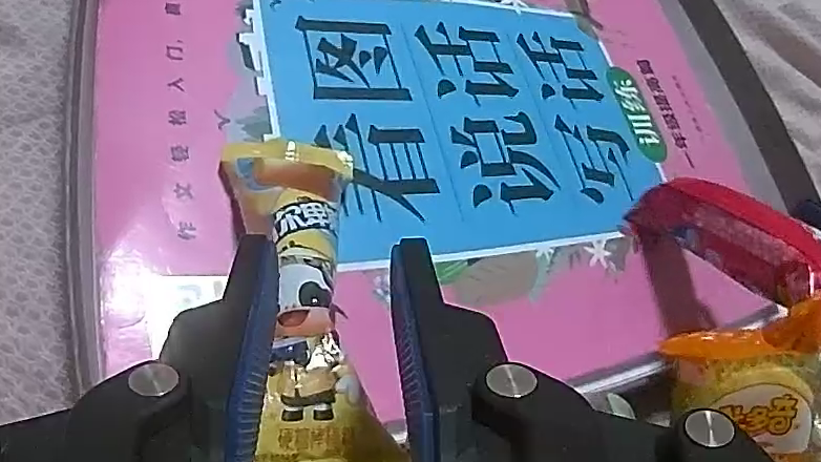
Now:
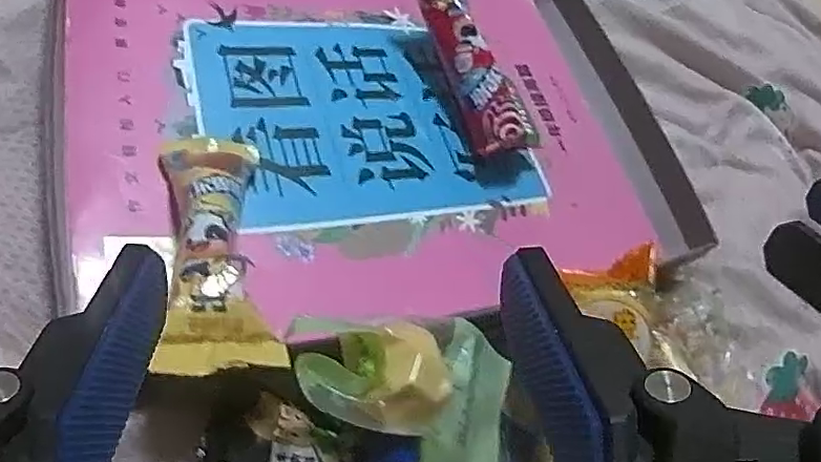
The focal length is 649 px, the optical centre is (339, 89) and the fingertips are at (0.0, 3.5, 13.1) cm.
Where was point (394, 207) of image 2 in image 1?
[515, 236]
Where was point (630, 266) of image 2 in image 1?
[793, 329]
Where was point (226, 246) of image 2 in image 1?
[331, 317]
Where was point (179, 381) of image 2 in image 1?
out of view
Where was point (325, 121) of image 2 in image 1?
[431, 121]
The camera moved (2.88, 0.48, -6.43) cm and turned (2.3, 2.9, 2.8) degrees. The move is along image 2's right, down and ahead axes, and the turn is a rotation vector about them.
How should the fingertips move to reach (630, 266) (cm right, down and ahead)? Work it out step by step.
Match in image 1: (793, 329)
Lens distortion: too large to triangulate
Depth by eye ~ 21.5 cm
Right of the camera ~ 10.7 cm
Down from the camera ~ 6.5 cm
Offset = (right, down, depth) - fingertips = (10.7, 6.5, 21.5) - (0.0, 3.5, 13.1) = (10.7, 3.0, 8.4) cm
Between the fingers? no
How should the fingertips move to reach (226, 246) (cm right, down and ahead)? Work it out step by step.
Match in image 1: (331, 317)
Lens distortion: small
Corrected for the turn = (331, 317) rotated by (-2.3, -2.9, -2.8) degrees = (310, 348)
Parallax in y = 348 - 246 = 102 px
Pixels from centre = 348 - 89 = 259 px
Depth = (focal length * move down - pixels from centre * move ahead) / parallax = (649 * 0.48 - 259 * (-6.43)) / 102 = (311.52 - (-1665.37)) / 102 = 1976.89 / 102 = 19.4 cm
Right of the camera ~ -3.5 cm
Down from the camera ~ 4.8 cm
Offset = (right, down, depth) - fingertips = (-3.5, 4.8, 19.4) - (0.0, 3.5, 13.1) = (-3.5, 1.3, 6.3) cm
Between the fingers? no
